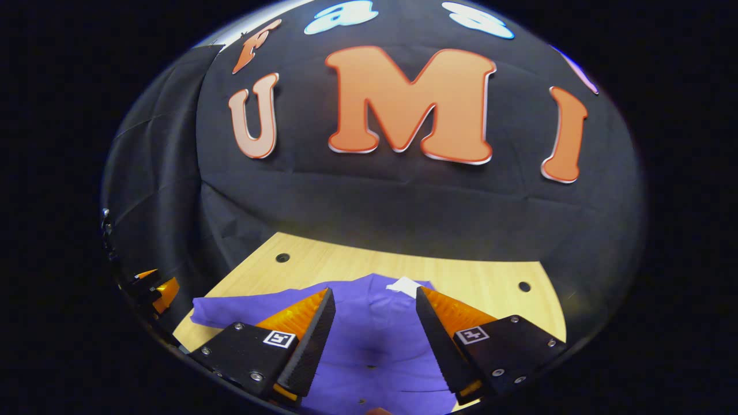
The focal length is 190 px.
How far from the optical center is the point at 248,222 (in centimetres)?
73.7

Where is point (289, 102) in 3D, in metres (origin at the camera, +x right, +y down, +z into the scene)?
(-0.211, -0.324, 0.364)

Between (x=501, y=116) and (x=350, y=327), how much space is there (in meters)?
0.611

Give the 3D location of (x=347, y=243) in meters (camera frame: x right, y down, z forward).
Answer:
(-0.080, 0.127, 0.651)

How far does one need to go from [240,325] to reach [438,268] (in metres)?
0.594

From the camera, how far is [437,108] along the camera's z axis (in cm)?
29.5

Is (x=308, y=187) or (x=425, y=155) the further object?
(x=308, y=187)

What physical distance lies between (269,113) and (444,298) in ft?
1.911

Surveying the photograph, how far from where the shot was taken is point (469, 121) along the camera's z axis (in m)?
0.291

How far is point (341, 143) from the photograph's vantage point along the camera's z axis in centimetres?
40.4

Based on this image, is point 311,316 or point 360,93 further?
point 360,93

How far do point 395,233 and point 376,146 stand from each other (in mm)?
301

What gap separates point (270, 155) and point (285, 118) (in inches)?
5.67

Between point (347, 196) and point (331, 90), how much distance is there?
0.321m

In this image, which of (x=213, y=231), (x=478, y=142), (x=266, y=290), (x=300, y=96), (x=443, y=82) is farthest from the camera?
(x=213, y=231)

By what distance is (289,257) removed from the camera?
1.984 ft

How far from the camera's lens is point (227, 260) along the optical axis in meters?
0.742

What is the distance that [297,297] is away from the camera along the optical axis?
1.406 ft

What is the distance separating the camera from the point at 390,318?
0.372m

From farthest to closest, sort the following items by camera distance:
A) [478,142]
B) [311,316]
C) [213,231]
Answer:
[213,231], [478,142], [311,316]

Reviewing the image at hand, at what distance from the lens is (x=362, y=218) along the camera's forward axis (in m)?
0.546

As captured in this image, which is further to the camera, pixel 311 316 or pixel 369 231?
pixel 369 231

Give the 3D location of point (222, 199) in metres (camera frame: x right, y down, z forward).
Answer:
(-0.704, -0.069, 0.671)
